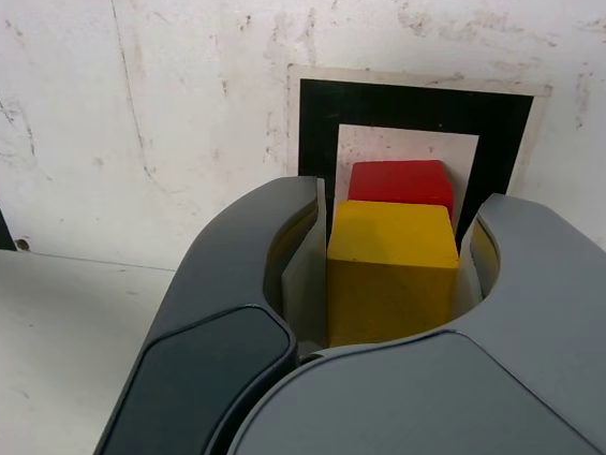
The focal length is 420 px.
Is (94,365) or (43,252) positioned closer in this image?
(43,252)

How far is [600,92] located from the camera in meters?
0.163

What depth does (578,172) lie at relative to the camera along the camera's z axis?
0.586ft

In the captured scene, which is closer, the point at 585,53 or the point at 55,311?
the point at 585,53

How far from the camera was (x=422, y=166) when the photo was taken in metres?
0.179

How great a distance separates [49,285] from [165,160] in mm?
126

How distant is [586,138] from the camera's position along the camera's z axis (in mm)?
172

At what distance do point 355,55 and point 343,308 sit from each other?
106 millimetres

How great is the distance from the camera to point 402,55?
0.167m

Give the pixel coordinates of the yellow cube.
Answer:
(392, 267)

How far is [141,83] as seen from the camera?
0.190 m

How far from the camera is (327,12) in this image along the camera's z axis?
0.164m

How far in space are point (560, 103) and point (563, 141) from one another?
0.016 meters

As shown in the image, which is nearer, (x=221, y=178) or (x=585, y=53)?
(x=585, y=53)

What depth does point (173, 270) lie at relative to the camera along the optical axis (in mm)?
241

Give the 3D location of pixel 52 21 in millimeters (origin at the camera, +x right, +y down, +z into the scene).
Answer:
(-108, -89, 183)

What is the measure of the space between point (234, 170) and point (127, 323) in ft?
0.443

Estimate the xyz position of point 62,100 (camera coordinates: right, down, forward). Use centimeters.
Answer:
(-11.4, -6.0, 20.0)
